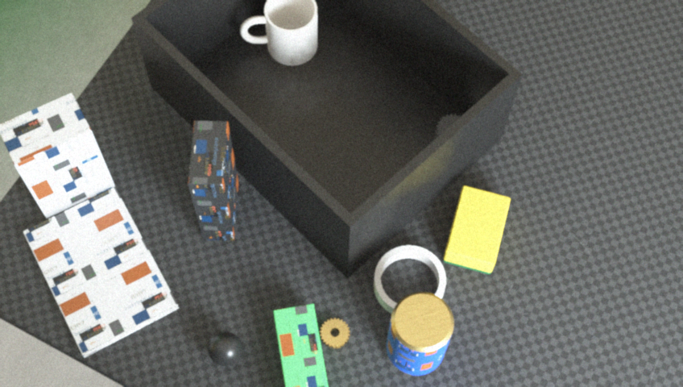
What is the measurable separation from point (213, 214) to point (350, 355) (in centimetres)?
24.8

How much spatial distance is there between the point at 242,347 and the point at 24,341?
78.5 centimetres

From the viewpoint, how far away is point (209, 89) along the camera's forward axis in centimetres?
125.8

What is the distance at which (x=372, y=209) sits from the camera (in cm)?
119.9

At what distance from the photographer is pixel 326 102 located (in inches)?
56.90

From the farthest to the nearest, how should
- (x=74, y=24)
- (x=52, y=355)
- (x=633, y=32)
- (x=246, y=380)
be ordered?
(x=74, y=24) → (x=52, y=355) → (x=633, y=32) → (x=246, y=380)

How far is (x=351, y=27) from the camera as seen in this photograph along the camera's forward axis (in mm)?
1500

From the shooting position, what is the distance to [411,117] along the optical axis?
1.44 meters

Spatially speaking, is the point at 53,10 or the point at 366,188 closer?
the point at 366,188

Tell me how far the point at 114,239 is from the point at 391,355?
39.3 cm

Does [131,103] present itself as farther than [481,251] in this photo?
Yes

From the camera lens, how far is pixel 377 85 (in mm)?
1458

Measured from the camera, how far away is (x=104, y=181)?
1362mm

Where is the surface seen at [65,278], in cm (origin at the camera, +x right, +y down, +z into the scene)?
(-35.6, 11.0, 131.9)

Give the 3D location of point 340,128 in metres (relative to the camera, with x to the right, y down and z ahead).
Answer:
(-0.002, -0.091, 1.428)

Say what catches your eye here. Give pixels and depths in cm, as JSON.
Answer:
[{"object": "box", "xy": [56, 155], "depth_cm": 125.2}, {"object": "can", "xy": [419, 333], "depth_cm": 119.1}]

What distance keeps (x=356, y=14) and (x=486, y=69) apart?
0.26m

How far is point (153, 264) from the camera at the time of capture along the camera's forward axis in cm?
132.9
